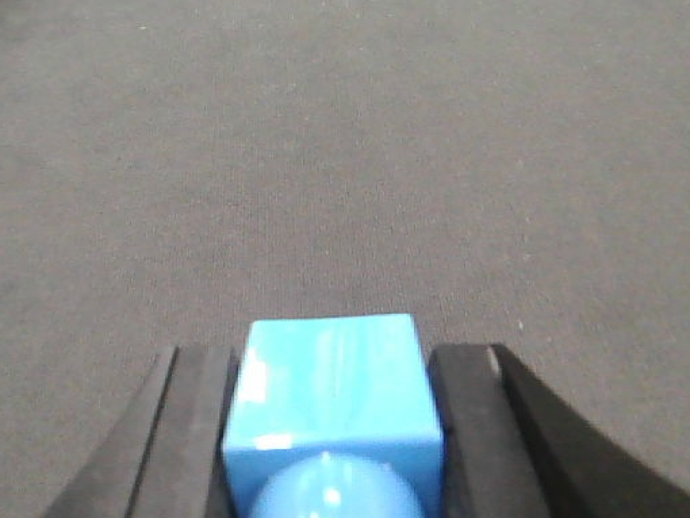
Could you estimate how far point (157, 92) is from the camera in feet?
1.850

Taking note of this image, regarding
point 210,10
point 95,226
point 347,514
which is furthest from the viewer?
point 210,10

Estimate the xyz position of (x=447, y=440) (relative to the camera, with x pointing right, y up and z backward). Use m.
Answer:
(0.014, -0.025, -0.094)

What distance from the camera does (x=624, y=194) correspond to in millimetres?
436

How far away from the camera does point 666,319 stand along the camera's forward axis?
1.221 ft

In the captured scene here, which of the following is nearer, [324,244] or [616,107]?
[324,244]

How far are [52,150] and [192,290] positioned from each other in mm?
205

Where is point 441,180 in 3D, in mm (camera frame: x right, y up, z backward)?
(67, 54, -460)

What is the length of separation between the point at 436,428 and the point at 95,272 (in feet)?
1.262

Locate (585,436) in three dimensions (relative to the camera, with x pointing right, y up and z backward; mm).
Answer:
(30, -22, -87)

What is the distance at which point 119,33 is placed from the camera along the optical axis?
2.085 feet

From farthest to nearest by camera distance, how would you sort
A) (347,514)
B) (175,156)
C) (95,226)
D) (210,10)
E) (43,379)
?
(210,10)
(175,156)
(95,226)
(43,379)
(347,514)

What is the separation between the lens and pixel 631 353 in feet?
1.183

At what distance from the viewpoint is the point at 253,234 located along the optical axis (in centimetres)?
44.3

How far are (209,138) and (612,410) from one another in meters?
0.340

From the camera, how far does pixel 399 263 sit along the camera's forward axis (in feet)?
1.361

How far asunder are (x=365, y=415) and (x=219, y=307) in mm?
320

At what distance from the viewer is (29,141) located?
536 mm

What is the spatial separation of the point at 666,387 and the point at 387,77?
12.51 inches

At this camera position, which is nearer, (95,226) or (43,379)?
(43,379)

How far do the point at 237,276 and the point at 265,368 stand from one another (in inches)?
12.67

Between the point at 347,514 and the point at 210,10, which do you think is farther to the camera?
the point at 210,10

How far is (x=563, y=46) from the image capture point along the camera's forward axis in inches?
21.59
